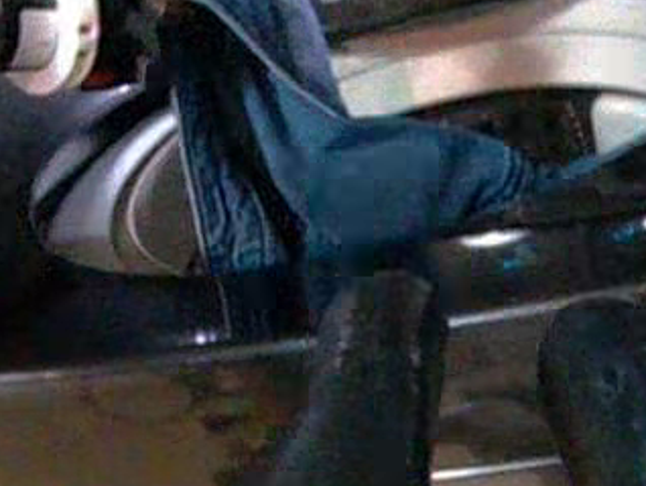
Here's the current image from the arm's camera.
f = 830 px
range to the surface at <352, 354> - 8.0cm
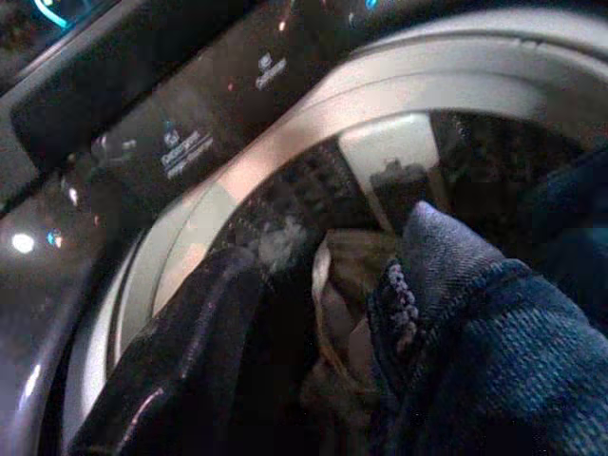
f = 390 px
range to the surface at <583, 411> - 5.5cm
